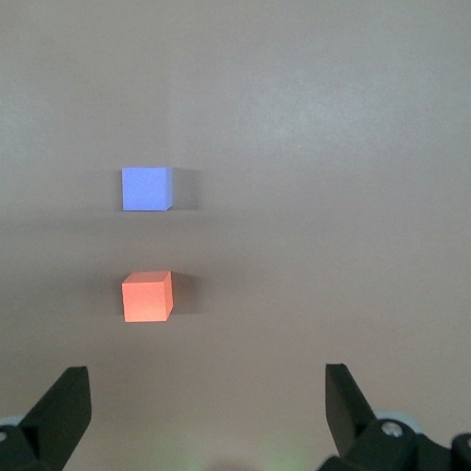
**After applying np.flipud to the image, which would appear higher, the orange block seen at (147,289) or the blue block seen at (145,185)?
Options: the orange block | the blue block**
the orange block

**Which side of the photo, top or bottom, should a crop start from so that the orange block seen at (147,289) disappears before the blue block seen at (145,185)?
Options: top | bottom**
bottom

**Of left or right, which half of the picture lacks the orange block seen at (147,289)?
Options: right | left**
right

